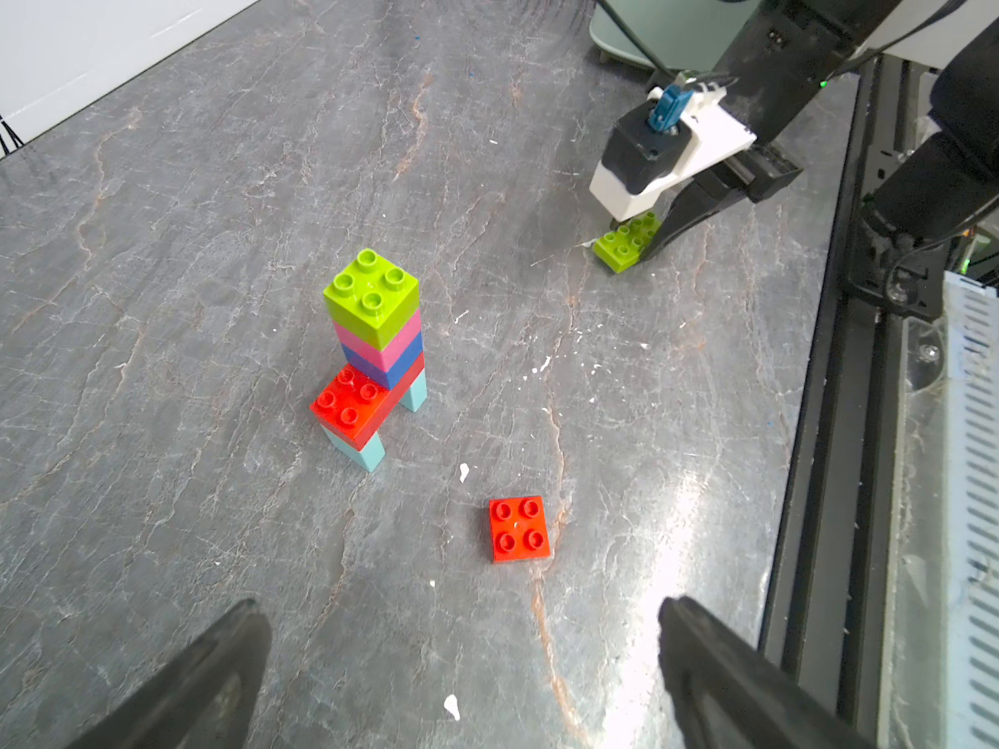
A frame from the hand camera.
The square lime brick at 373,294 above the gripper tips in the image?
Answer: yes
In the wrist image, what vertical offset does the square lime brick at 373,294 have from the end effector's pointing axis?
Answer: 3.5 cm up
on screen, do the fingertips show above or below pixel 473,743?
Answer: above
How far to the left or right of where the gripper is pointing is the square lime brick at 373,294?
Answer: 4.0 cm to the left
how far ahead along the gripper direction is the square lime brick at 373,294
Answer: 11.9 cm
